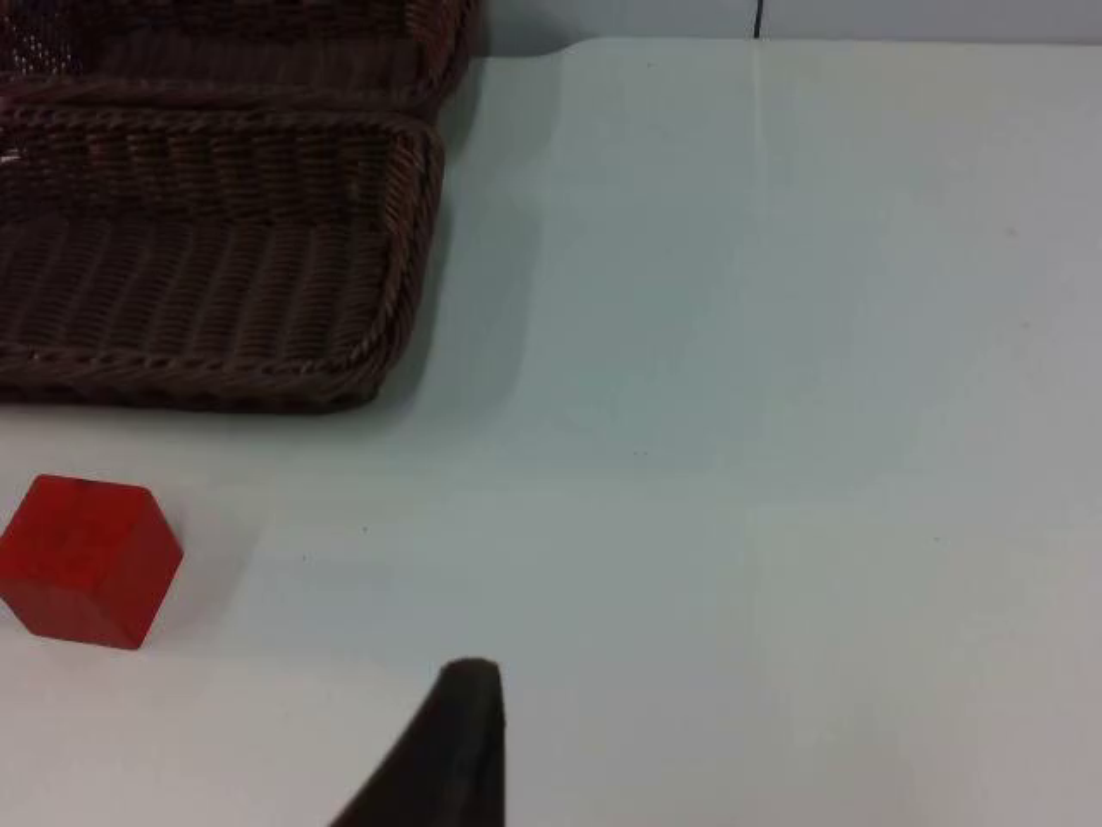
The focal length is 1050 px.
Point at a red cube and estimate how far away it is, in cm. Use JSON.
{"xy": [86, 560], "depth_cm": 40.4}
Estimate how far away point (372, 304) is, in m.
0.541
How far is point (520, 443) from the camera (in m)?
0.496
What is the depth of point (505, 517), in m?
0.469
